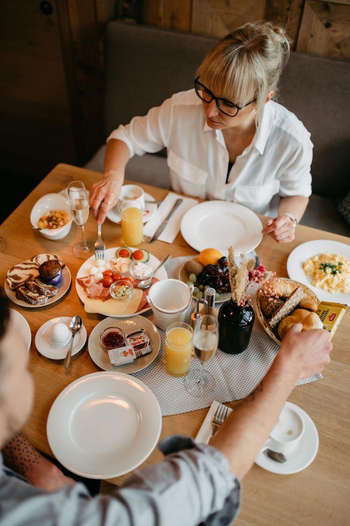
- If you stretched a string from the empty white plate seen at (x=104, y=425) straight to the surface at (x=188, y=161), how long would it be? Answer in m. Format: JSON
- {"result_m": 1.07}
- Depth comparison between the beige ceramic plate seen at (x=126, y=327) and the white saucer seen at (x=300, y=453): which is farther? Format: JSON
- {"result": "beige ceramic plate"}
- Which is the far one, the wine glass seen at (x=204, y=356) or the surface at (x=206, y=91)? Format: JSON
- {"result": "surface at (x=206, y=91)"}
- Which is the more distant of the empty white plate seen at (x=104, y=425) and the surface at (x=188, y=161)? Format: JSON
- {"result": "surface at (x=188, y=161)"}
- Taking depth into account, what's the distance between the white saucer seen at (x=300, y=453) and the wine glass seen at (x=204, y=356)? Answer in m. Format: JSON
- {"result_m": 0.30}
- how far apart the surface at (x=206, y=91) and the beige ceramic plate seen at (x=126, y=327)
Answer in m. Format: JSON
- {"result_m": 0.74}
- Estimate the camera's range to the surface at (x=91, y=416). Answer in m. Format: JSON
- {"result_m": 1.26}
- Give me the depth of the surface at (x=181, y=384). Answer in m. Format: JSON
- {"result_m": 1.32}
